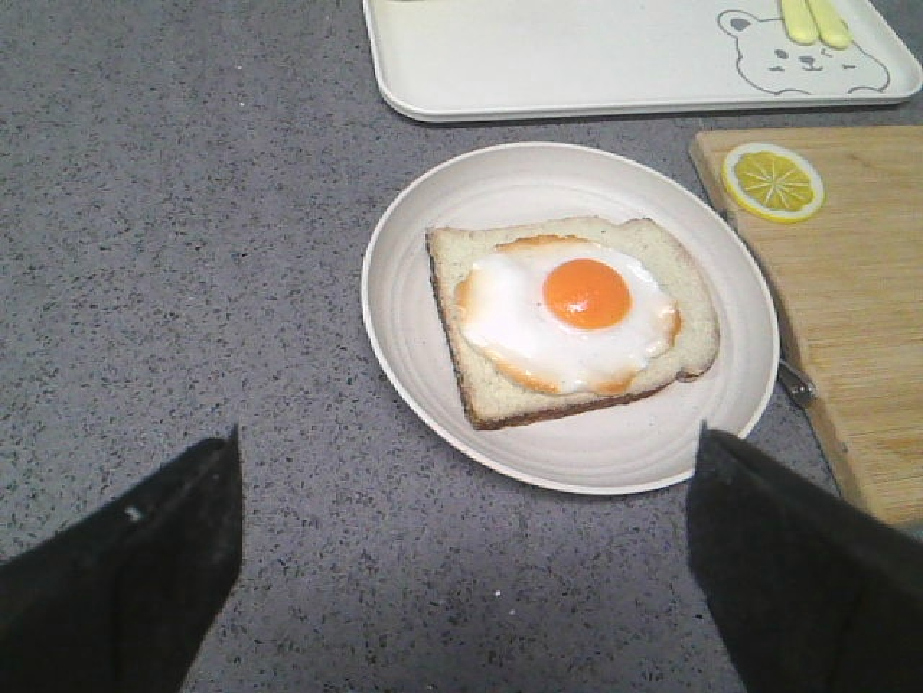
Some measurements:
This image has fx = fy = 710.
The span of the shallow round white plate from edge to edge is 19 centimetres.
